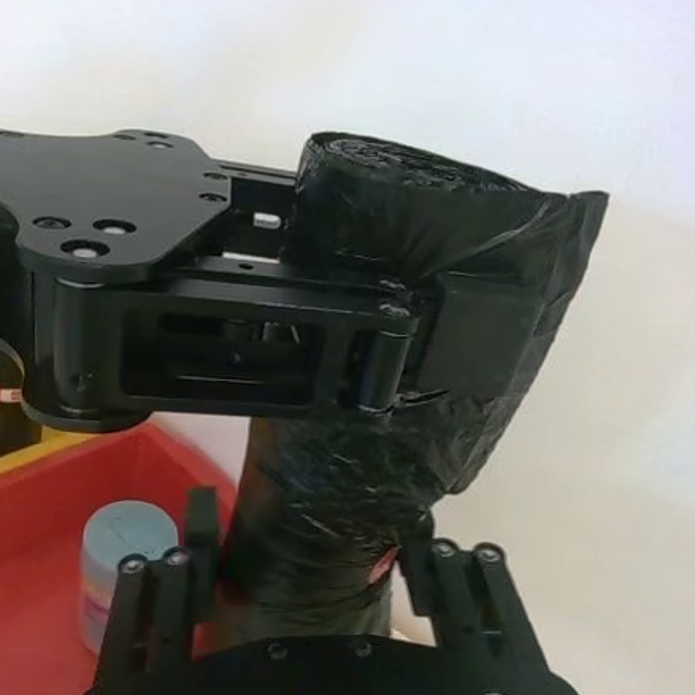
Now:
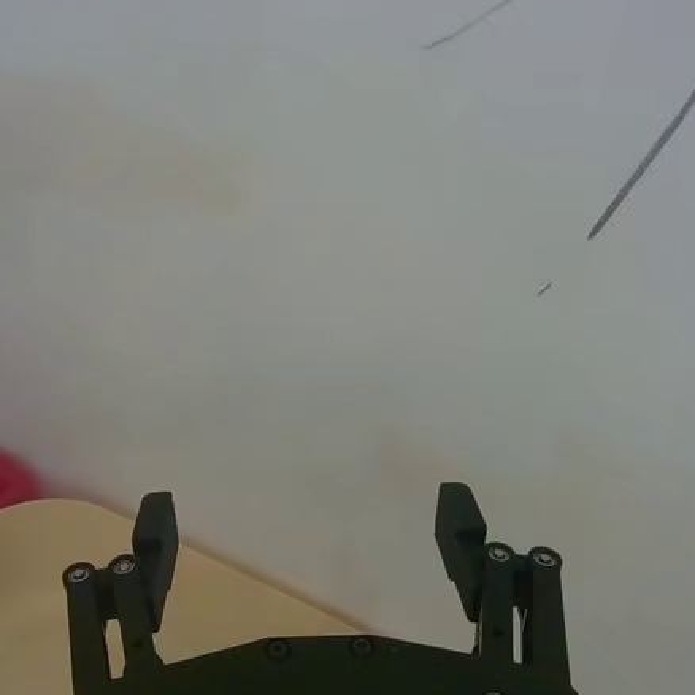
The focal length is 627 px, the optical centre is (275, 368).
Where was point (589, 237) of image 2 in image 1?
out of view
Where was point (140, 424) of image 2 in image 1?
hidden
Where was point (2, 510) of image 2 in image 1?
hidden
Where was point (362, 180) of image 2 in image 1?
out of view
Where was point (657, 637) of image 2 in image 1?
out of view
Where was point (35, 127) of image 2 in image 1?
hidden
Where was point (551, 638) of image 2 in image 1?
on the gripper
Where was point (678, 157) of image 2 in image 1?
out of view
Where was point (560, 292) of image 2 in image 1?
out of view
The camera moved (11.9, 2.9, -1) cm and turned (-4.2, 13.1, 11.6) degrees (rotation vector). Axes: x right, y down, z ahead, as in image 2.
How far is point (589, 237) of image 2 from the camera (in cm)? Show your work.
In image 1: out of view, so can't triangulate
Depth by eye ≈ 21.5 cm
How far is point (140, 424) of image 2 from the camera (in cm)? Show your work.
In image 1: hidden, so can't triangulate
Depth by eye ≈ 34.1 cm
